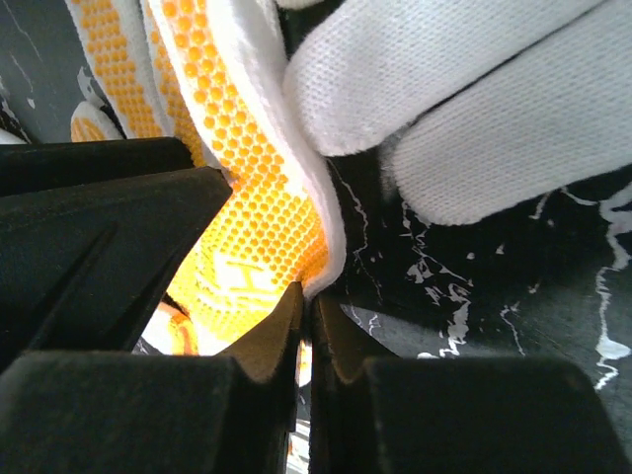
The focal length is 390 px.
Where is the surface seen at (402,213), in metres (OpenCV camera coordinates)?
(0.025, -0.008, 0.113)

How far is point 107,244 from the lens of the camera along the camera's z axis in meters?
0.101

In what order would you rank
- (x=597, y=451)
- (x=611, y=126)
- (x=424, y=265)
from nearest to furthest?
(x=597, y=451)
(x=611, y=126)
(x=424, y=265)

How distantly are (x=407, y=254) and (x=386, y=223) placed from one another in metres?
0.012

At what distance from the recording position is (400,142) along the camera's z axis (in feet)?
0.322

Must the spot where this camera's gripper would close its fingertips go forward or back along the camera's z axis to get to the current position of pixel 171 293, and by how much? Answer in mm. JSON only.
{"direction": "forward", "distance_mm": 43}

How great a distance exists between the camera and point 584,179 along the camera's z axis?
3.30 inches

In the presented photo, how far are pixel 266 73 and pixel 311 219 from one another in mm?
45

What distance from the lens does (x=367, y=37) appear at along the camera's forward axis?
0.086 m

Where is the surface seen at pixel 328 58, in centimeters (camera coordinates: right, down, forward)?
(0.3, -4.4, 9.3)

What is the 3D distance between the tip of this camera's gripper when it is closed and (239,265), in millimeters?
29

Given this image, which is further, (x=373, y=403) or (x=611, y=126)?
(x=611, y=126)

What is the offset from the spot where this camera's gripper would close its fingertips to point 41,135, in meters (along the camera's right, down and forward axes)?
(-0.143, -0.076, 0.054)

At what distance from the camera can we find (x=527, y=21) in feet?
0.230

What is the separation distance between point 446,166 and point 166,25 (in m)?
0.082

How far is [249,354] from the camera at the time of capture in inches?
3.08

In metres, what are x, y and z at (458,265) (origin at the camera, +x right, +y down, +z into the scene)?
(0.041, 0.007, 0.112)

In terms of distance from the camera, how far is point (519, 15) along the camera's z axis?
0.230 ft

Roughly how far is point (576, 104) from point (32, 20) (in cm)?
19.3

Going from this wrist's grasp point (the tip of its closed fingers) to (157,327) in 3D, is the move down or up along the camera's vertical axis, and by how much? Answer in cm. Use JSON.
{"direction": "down", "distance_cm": 2.9}

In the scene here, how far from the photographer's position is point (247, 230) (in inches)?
5.41

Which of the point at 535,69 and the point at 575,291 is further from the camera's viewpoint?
the point at 575,291

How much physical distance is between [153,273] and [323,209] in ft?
0.176

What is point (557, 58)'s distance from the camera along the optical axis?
71 mm

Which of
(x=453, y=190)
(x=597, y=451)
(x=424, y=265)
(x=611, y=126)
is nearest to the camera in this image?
(x=597, y=451)

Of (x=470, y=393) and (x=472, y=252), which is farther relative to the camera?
(x=472, y=252)
